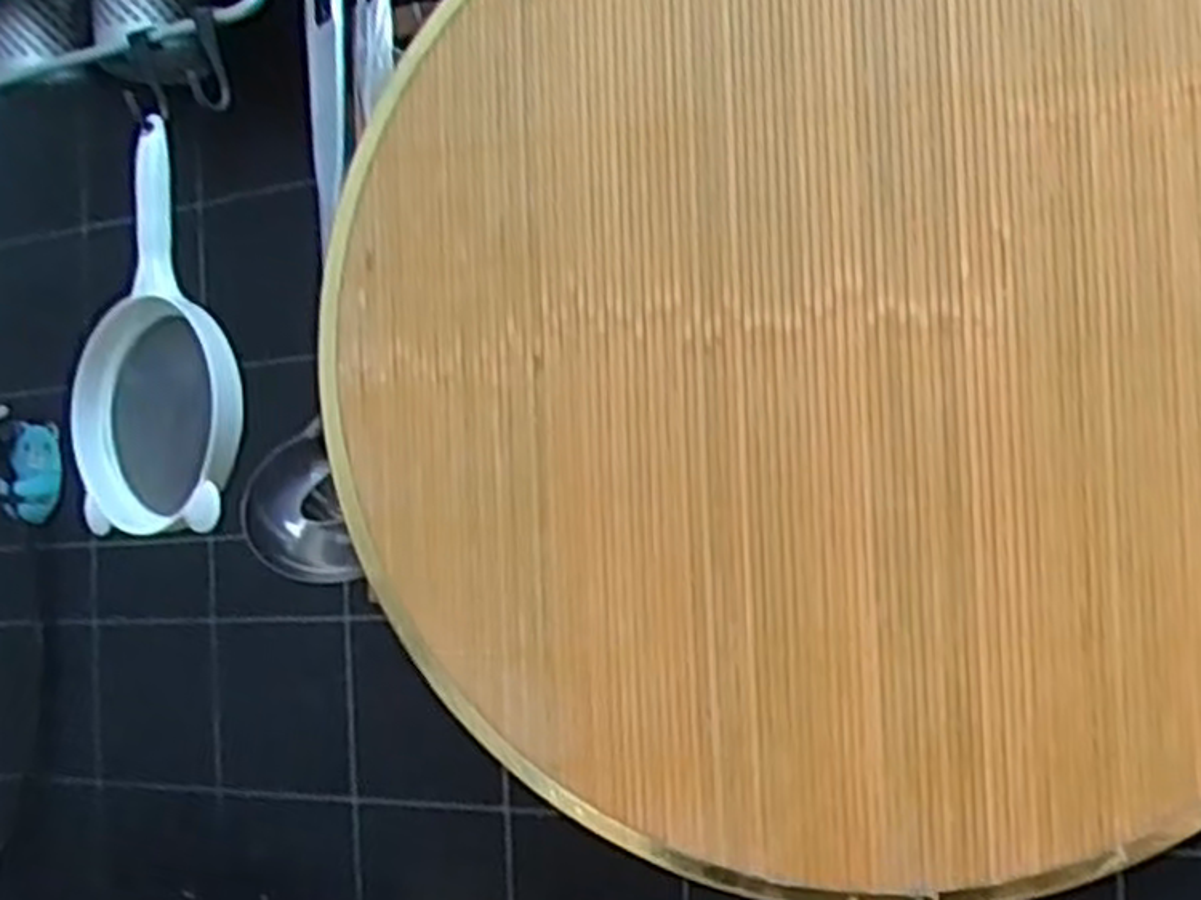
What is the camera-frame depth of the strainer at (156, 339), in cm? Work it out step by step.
Edge pixels: (158, 113), (156, 536)
Real size across the view ~ 22.2 cm
Size in pixels = sqrt((158 - 156)**2 + (536 - 113)**2) = 423 px
Focal length ~ 1180 px
Depth = focal length * real size / size in pixels = 1180 * 22.2 / 423 = 61.9 cm
